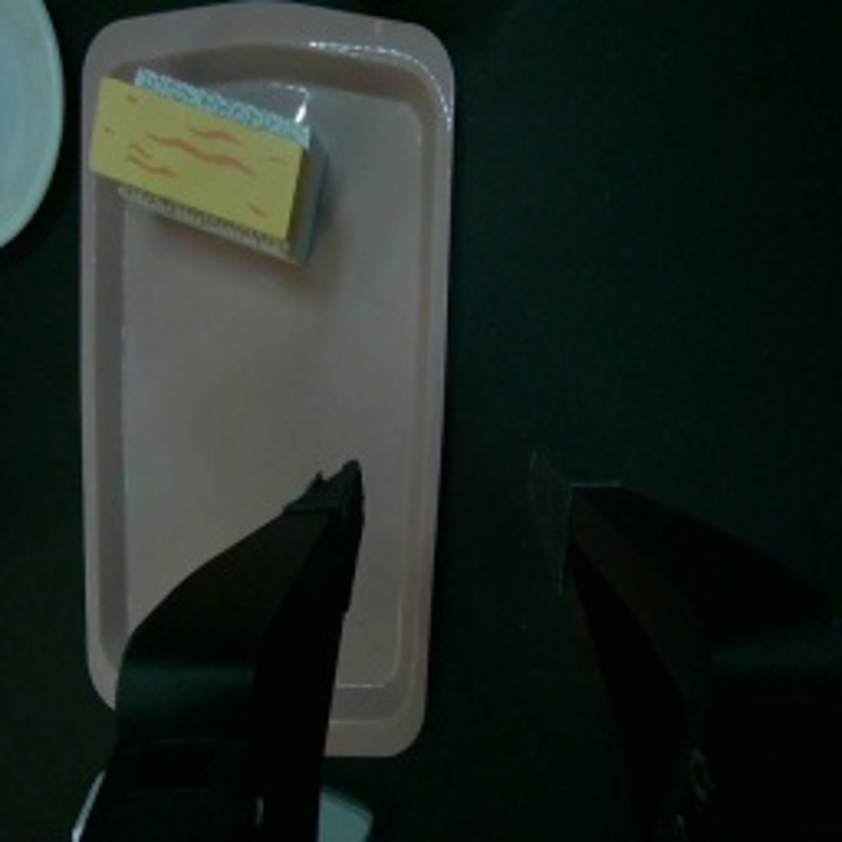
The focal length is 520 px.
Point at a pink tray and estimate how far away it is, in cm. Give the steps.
Position in the image: (235, 396)
Edges: (84, 370), (442, 383)
Apparent size = sqrt((442 - 84)^2 + (383 - 370)^2) = 358 px
Actual size: about 16.1 cm
Depth = focal length * actual size / apparent size = 520 * 16.1 / 358 = 23.4 cm
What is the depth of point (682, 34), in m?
0.220
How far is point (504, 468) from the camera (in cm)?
23.5
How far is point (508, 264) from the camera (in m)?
0.234
